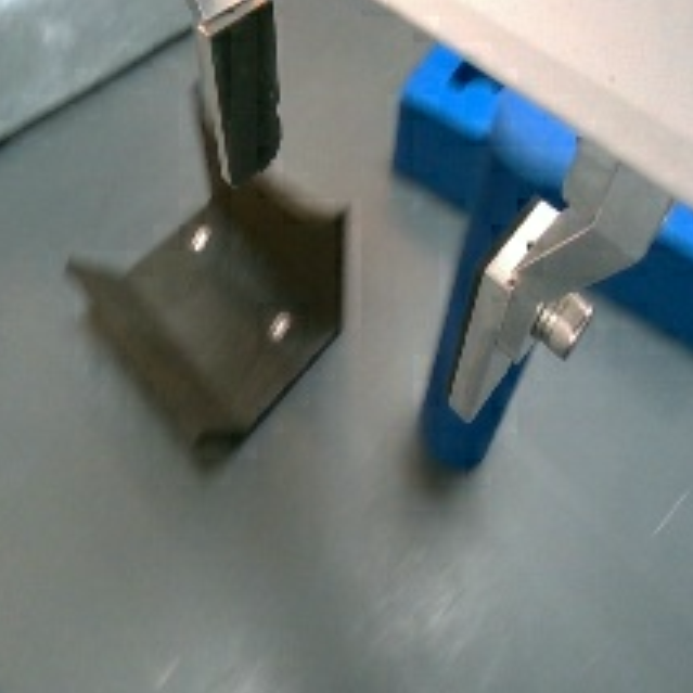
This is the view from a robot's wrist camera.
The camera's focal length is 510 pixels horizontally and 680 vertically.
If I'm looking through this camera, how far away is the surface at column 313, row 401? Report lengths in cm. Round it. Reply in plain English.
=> In this image, the depth of the surface at column 313, row 401 is roughly 29 cm.
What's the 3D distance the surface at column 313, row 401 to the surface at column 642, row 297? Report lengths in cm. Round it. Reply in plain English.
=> Between the surface at column 313, row 401 and the surface at column 642, row 297, the distance is 20 cm.
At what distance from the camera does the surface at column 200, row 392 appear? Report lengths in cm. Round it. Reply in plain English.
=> The camera sees the surface at column 200, row 392 at a depth of 26 cm.
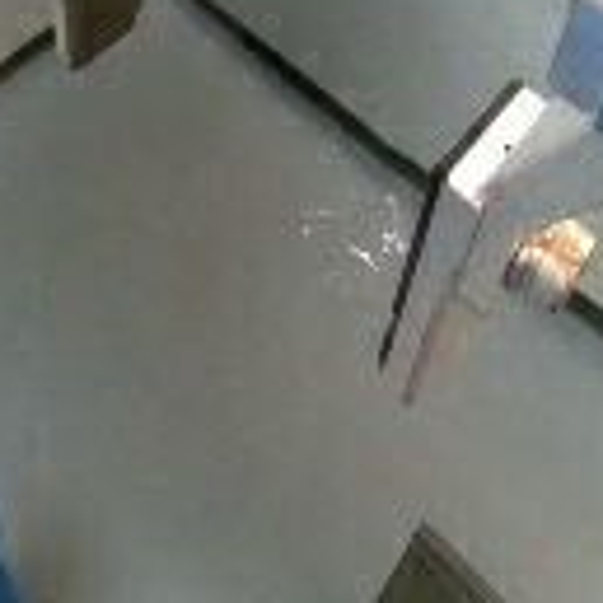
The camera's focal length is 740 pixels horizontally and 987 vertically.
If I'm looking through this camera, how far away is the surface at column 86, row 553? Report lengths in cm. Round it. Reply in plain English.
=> In this image, the depth of the surface at column 86, row 553 is roughly 23 cm.
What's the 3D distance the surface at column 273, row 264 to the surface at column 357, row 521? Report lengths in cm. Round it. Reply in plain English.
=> Between the surface at column 273, row 264 and the surface at column 357, row 521, the distance is 9 cm.
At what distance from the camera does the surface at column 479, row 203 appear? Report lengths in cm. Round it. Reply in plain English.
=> The camera sees the surface at column 479, row 203 at a depth of 11 cm.
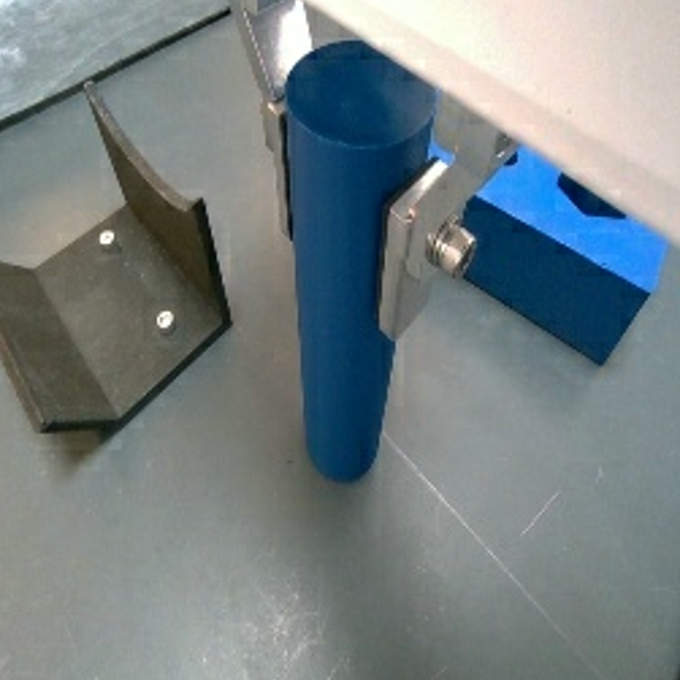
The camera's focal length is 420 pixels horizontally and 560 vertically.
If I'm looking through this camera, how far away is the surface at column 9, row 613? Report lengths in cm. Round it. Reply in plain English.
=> In this image, the depth of the surface at column 9, row 613 is roughly 19 cm.
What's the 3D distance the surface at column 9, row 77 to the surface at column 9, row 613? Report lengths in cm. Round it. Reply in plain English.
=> Between the surface at column 9, row 77 and the surface at column 9, row 613, the distance is 34 cm.
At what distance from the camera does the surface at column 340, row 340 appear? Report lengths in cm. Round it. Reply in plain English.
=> The camera sees the surface at column 340, row 340 at a depth of 14 cm.
